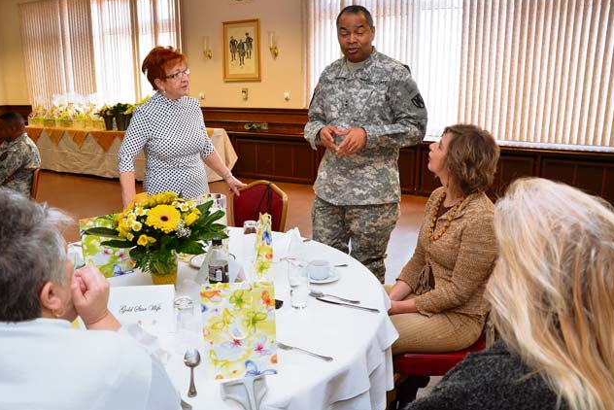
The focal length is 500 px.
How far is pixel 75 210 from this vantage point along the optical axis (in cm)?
611

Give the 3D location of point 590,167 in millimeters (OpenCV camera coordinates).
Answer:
(3105, -410, 5515)

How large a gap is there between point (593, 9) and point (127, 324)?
586cm

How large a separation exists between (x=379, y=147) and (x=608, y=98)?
402cm

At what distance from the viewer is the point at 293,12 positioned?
293 inches

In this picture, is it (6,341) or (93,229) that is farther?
(93,229)

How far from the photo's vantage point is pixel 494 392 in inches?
33.3

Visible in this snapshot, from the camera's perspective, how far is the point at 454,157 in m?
1.98

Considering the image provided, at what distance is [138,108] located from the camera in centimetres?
271

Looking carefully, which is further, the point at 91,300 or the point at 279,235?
the point at 279,235

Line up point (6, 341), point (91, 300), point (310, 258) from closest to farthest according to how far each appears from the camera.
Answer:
1. point (6, 341)
2. point (91, 300)
3. point (310, 258)

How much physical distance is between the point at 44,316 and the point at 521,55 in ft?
19.8

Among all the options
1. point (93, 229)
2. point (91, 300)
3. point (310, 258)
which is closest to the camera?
point (91, 300)

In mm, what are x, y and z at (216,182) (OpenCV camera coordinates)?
(-1372, -345, 7597)

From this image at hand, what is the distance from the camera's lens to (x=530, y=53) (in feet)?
18.8

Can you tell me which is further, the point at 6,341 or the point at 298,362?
the point at 298,362

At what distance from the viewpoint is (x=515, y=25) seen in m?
5.76

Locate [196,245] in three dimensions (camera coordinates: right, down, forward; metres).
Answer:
(-0.36, 0.13, 1.63)

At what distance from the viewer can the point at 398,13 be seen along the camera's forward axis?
651cm

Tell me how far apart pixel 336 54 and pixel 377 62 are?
455cm

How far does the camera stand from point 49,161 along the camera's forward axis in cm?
860

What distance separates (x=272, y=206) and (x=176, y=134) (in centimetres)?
67

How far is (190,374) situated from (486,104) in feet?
19.0
